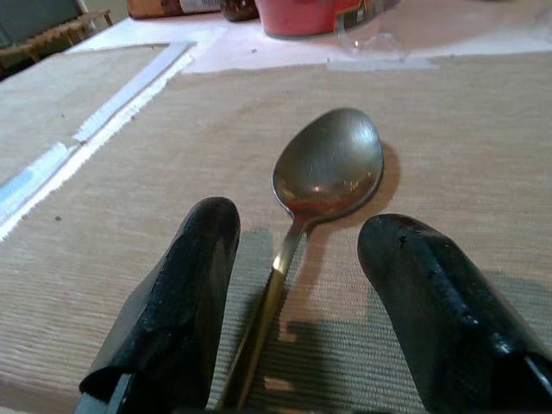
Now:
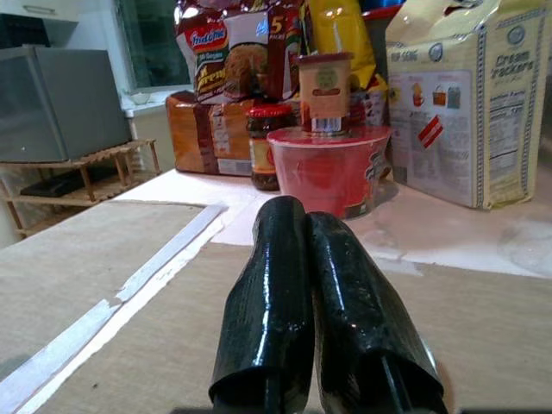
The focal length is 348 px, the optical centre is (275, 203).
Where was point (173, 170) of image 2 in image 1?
[128, 18]
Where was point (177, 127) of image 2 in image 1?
out of view
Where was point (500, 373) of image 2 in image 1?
[544, 141]
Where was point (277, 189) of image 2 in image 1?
[253, 16]
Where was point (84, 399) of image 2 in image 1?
[47, 232]
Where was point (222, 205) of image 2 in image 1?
[190, 41]
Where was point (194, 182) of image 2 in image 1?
[154, 26]
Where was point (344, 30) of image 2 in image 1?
out of view
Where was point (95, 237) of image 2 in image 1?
[42, 90]
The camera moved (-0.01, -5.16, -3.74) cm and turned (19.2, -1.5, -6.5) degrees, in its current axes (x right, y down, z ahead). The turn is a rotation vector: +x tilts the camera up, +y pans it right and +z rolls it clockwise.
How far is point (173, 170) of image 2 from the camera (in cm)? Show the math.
Same point in image 1: (128, 18)
Lens distortion: small
Corrected for the turn = (128, 18) rotated by (-19.2, 1.5, 6.5) degrees = (167, 137)
Disparity in y = 137 − 170 = -33 px
Pixels from centre = 137 − 203 = -66 px
Depth = (focal length × move down − pixels from centre × move ahead) / disparity = (348 × (-5.16) − (-66) × (-3.74)) / (-33) = (-1795.68 − 246.84) / (-33) = -2042.52 / (-33) = 61.9 cm
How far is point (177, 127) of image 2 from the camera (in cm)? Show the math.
Same point in image 1: out of view, so can't triangulate
Depth ≈ 56.4 cm
